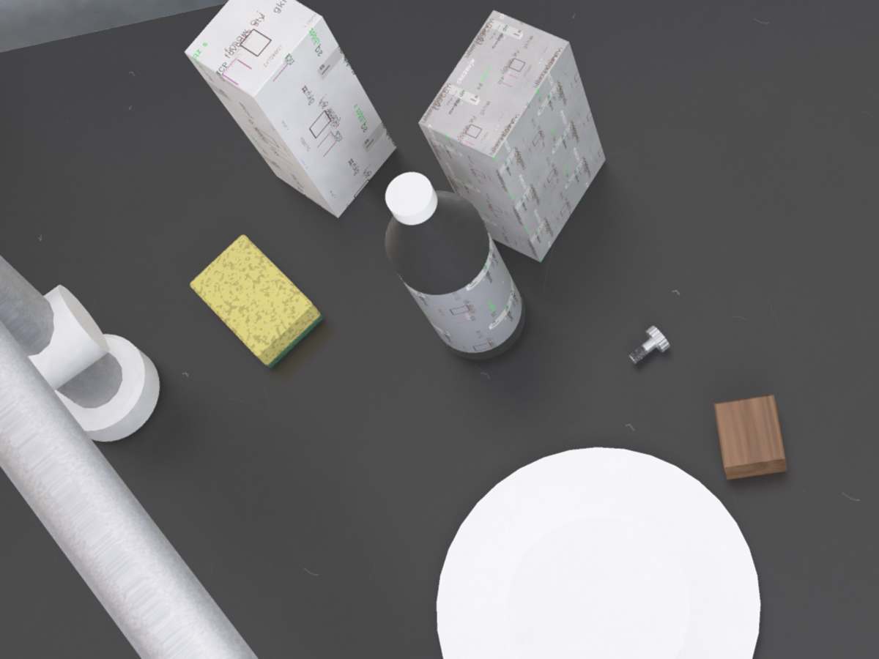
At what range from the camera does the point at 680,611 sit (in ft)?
3.318

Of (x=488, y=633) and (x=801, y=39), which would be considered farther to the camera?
(x=801, y=39)

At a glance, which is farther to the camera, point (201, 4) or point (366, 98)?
point (201, 4)

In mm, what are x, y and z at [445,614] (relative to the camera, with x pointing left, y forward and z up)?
(-4, 1039, -195)

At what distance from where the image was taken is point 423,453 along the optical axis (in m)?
1.102

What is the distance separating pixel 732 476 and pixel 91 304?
0.526 meters

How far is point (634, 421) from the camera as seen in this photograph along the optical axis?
107.2cm

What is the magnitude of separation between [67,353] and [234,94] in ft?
0.703

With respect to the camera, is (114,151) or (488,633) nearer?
(488,633)

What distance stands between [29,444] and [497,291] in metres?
0.377

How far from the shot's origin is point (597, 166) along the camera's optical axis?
114.4cm

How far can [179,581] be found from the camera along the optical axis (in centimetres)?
75.5

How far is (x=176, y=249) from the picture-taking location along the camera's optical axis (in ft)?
3.994

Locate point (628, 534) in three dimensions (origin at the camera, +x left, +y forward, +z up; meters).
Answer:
(-0.129, 1.039, -0.140)

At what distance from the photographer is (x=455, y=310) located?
3.381ft

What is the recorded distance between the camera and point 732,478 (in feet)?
3.403

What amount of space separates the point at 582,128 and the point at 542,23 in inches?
6.35

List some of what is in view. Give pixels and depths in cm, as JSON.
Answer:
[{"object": "sponge", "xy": [256, 301], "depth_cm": 114.8}, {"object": "block", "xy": [750, 437], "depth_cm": 101.4}]
